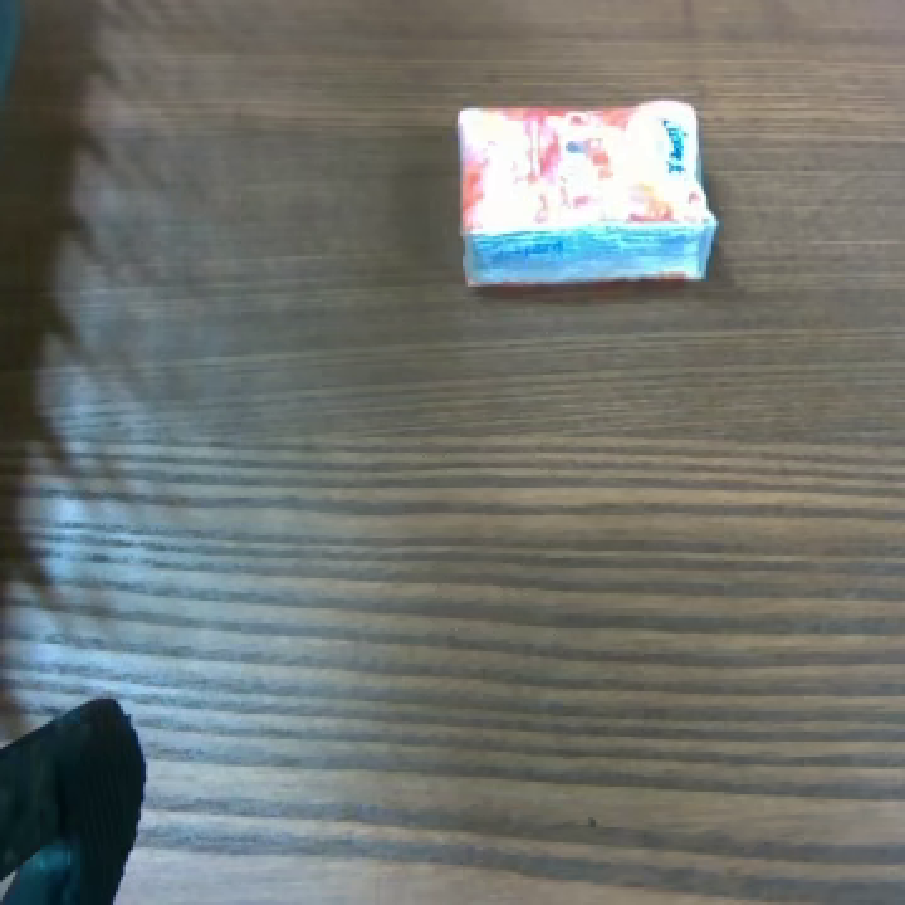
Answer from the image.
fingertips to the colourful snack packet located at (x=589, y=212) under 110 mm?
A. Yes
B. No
B
